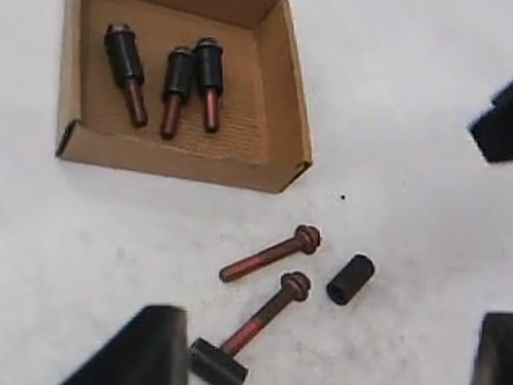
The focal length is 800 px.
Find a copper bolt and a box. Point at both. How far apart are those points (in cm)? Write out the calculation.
Copper bolt: pixel (304, 241), depth ≈ 51.4 cm
Box: pixel (174, 2), depth ≈ 58.0 cm
Gap in the image plane ≈ 19.1 cm
Depth gap = 58.0 - 51.4 = 6.6 cm
Straight-line distance = √(gap in the image plane² + depth gap²) = √(19.1² + 6.6²) = 20.2 cm
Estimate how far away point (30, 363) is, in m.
0.403
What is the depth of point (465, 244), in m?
0.603
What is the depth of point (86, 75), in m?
0.516
